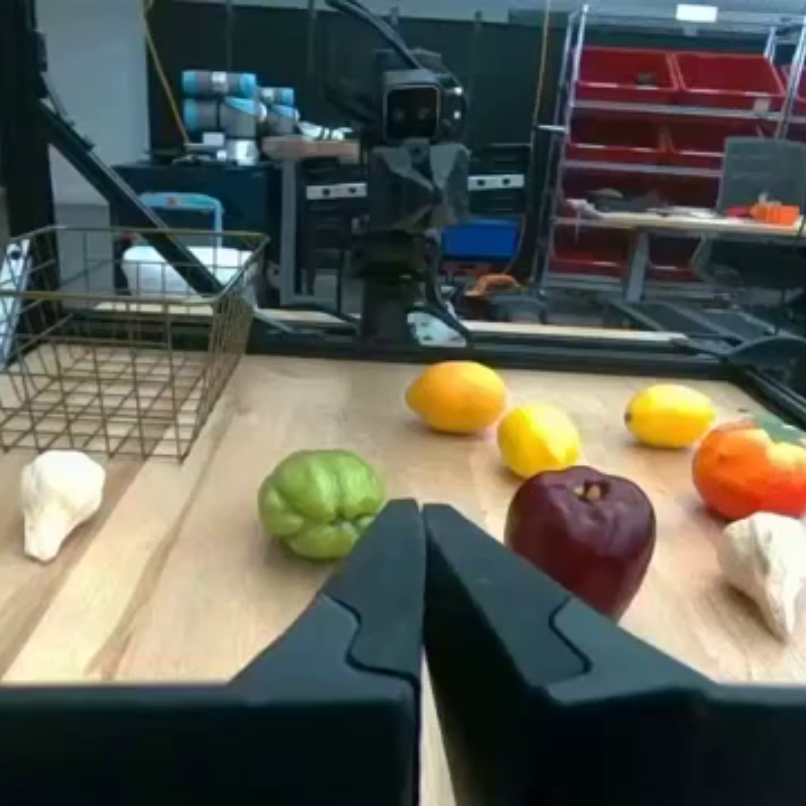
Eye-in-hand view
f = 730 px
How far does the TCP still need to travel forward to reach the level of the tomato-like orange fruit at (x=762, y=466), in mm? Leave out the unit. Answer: 314
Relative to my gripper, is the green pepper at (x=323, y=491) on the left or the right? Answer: left
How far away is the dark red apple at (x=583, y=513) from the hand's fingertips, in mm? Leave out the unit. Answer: 242
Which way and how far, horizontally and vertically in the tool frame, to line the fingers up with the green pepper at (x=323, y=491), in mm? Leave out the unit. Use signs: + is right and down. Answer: -30, 123
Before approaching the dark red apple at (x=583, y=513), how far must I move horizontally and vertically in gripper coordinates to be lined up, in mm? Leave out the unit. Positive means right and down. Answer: 92, 107
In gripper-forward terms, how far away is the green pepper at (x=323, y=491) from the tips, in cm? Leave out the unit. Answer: 25
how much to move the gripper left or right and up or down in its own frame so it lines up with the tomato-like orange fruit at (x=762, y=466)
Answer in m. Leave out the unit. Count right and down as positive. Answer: 0.24, 0.14
